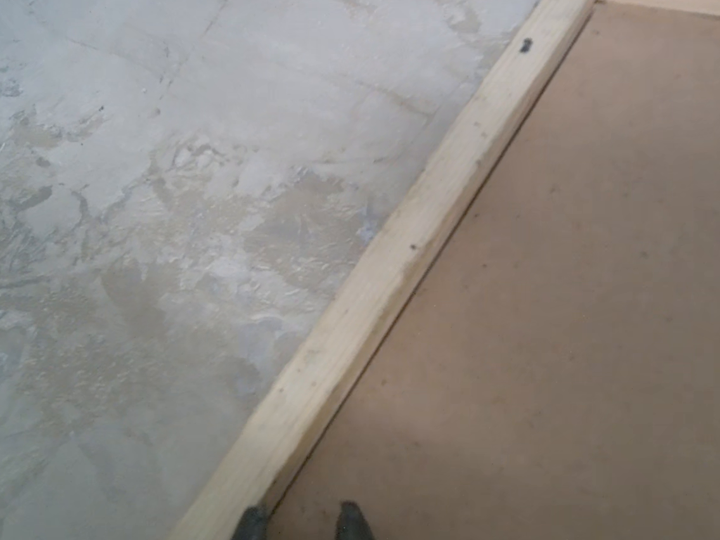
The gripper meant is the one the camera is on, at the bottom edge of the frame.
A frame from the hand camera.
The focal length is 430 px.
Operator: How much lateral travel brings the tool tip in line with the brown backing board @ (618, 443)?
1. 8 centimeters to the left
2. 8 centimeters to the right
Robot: 2. 8 centimeters to the right
